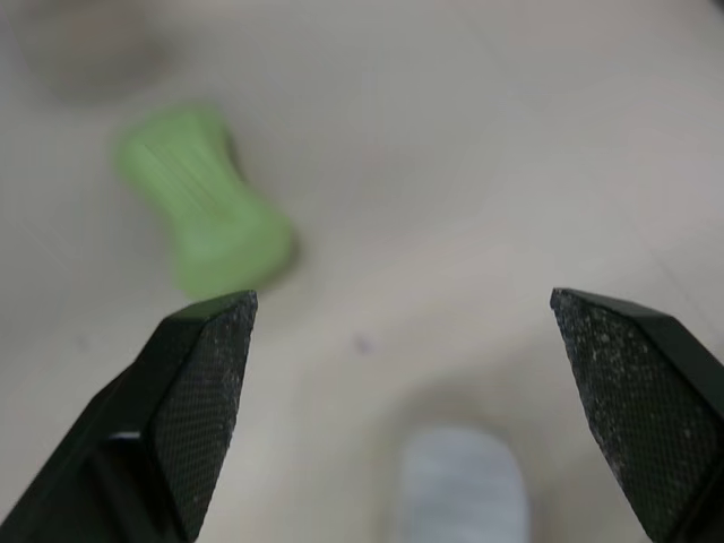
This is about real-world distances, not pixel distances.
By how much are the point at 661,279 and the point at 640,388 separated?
0.132m

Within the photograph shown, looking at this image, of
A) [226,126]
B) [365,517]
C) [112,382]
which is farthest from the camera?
[226,126]

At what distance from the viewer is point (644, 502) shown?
0.232ft

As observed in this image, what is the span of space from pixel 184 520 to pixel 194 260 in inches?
4.14

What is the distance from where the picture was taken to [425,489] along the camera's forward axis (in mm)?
138

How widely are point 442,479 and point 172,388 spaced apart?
0.106 m

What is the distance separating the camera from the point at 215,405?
0.076 metres

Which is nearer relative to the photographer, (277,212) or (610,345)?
(610,345)

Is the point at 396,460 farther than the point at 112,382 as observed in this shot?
Yes

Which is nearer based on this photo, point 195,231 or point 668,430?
point 668,430

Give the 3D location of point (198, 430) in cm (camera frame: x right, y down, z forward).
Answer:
(-2.6, 2.5, 6.9)

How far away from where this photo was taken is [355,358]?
6.11 inches

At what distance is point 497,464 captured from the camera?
140mm

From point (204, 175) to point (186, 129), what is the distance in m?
0.023

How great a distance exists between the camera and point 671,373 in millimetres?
64

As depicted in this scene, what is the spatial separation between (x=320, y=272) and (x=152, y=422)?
11.9 cm

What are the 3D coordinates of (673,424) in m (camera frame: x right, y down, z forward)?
(0.045, 0.022, 0.064)

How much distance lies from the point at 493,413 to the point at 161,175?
0.483ft

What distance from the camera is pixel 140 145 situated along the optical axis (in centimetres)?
17.0

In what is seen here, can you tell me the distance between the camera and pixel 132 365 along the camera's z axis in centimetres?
6.4

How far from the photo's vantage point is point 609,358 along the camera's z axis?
80 mm

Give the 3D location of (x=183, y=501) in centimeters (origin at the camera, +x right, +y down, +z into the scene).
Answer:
(-2.7, 3.4, 6.5)

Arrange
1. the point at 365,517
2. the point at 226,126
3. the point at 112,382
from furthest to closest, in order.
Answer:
the point at 226,126, the point at 365,517, the point at 112,382
